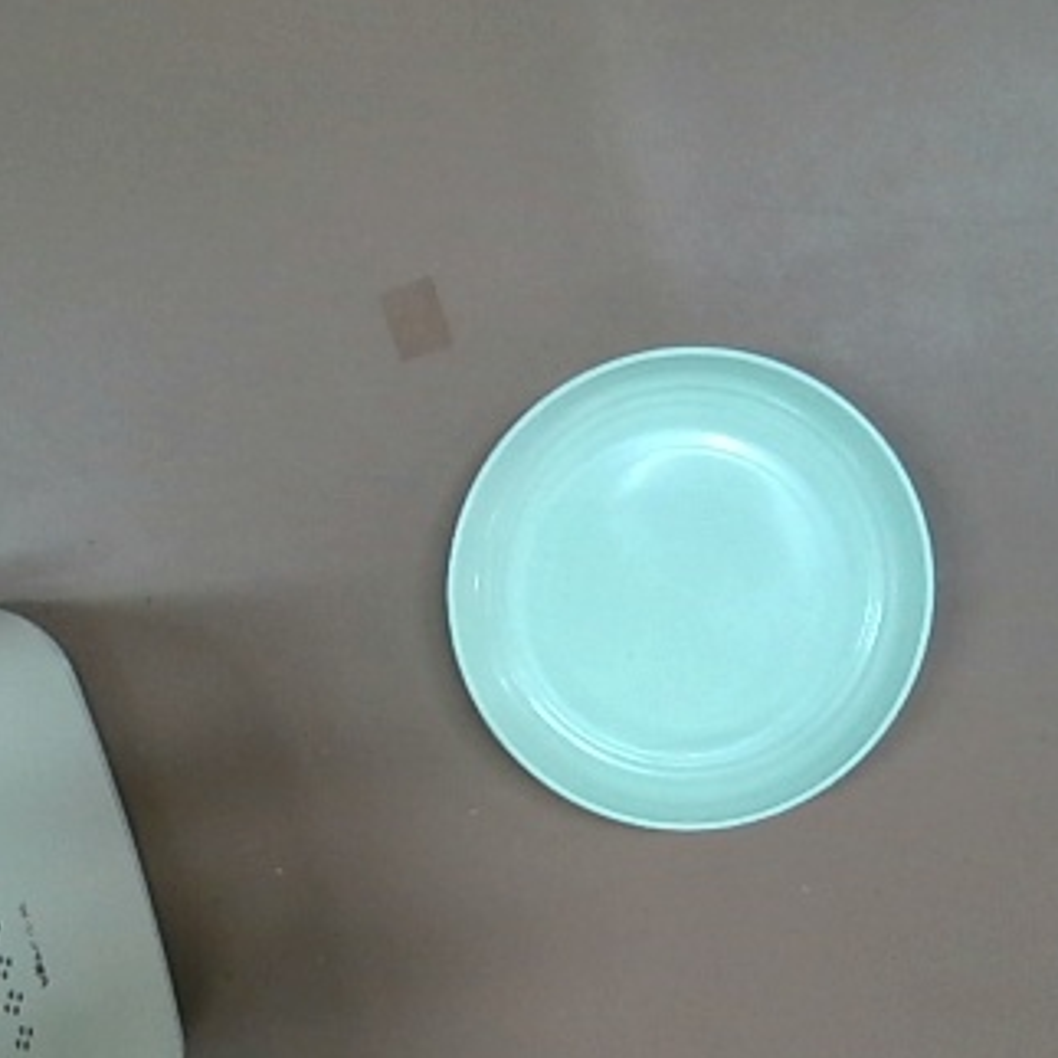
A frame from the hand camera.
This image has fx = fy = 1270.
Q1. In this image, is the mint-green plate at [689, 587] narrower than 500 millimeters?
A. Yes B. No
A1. A

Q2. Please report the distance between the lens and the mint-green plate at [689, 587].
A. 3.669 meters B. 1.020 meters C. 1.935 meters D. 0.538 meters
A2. D

